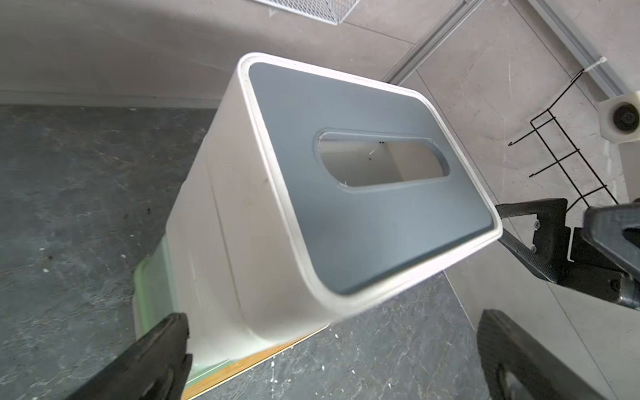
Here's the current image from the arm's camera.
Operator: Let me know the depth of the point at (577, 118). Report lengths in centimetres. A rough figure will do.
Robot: 55cm
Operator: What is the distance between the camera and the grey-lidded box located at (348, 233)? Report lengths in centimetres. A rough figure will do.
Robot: 13cm
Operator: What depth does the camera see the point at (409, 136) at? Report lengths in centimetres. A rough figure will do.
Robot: 20cm
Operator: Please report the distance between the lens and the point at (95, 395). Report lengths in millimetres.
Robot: 70mm
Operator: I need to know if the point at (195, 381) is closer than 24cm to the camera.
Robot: No
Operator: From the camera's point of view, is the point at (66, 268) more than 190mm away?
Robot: Yes
